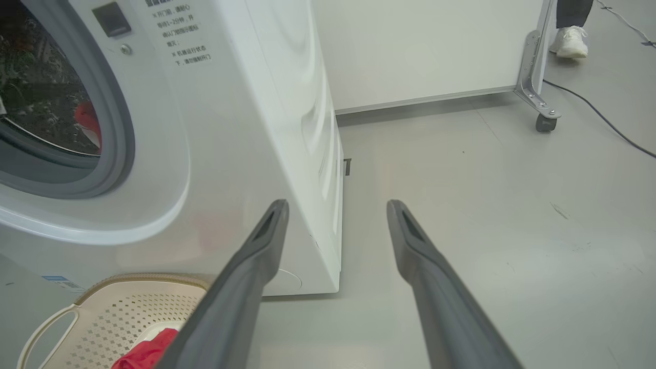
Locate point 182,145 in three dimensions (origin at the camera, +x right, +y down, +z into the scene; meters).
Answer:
(-0.139, -0.057, 0.243)

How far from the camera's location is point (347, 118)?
3.066 feet

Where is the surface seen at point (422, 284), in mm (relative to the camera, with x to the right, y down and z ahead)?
(28, 24, 73)

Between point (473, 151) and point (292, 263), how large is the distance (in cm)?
56.8

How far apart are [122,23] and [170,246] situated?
262mm

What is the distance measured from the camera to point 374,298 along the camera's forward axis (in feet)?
1.413

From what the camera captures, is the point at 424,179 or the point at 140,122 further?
the point at 424,179

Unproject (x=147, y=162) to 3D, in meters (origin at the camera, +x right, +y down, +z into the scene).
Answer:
(-0.193, -0.045, 0.271)

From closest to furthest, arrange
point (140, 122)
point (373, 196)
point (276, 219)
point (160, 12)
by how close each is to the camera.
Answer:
1. point (276, 219)
2. point (160, 12)
3. point (140, 122)
4. point (373, 196)

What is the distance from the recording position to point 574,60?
91.6 cm

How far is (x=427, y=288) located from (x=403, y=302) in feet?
1.263

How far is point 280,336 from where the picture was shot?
41.7cm

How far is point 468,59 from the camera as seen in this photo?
686 millimetres

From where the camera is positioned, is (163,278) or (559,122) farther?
(559,122)

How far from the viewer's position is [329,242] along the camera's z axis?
15.76 inches

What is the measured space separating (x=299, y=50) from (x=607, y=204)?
0.627m

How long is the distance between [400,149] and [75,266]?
30.04 inches

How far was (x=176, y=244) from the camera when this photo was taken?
13.35 inches

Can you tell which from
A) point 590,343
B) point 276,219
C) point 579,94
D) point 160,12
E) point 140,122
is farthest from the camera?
point 579,94

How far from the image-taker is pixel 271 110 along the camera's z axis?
230 mm

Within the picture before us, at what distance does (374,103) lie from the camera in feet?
2.593

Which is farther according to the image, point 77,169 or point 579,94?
point 579,94

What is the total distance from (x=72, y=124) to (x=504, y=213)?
2.493 ft
